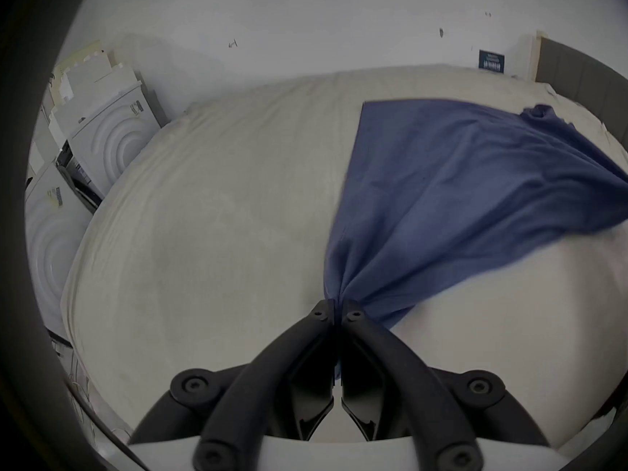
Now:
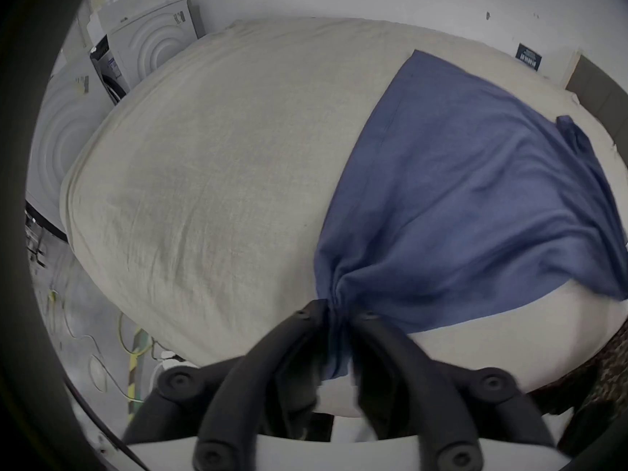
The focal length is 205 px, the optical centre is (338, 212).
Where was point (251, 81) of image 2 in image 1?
[196, 229]
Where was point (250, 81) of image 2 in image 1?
[195, 229]
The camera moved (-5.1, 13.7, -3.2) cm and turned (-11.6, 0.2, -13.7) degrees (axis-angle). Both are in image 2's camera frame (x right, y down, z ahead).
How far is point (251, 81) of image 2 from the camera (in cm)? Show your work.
In image 1: (196, 229)
Lens distortion: too large to triangulate
Depth by eye ≈ 26.6 cm
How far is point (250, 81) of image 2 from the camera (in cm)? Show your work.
In image 1: (195, 229)
Lens distortion: too large to triangulate
Depth by eye ≈ 26.6 cm
